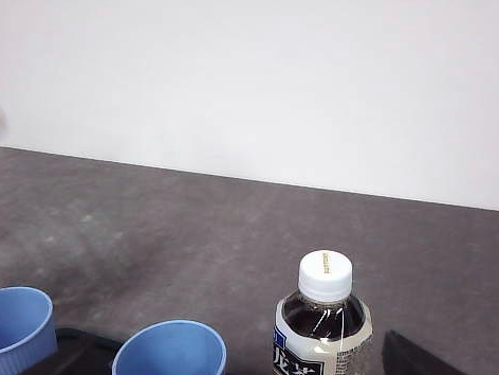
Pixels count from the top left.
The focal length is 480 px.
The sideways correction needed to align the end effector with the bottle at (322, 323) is 0.048 m to the right.
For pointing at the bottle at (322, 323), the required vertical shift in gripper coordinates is down.
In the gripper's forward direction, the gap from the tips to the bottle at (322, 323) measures 0.136 m.
